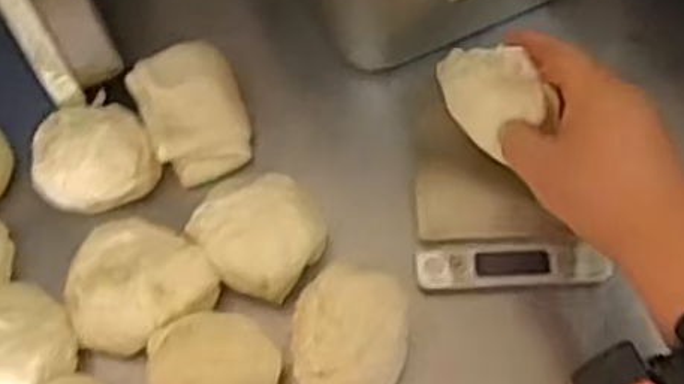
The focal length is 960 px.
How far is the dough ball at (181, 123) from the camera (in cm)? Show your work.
Edge pixels: (165, 47), (225, 176)
Physical size ≈ 8.4 cm
Size in pixels = √((225 - 165)² + (176 - 47)²) = 142 px
Depth = focal length × physical size / size in pixels = 960 × 8.4 / 142 = 56.8 cm
